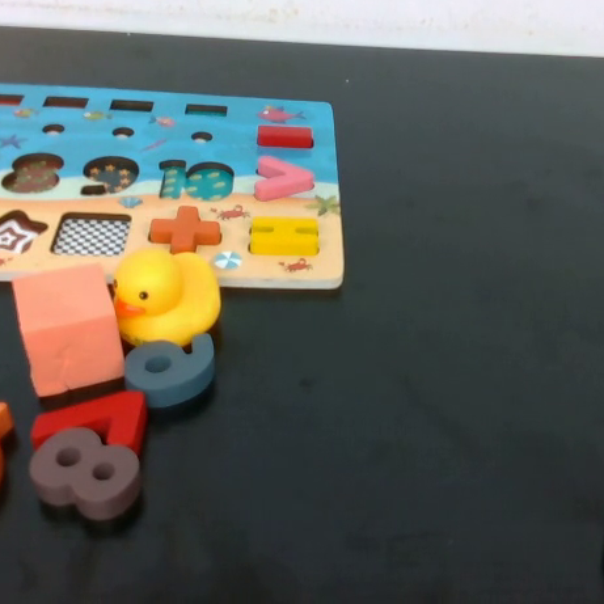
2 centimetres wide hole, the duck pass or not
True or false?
false

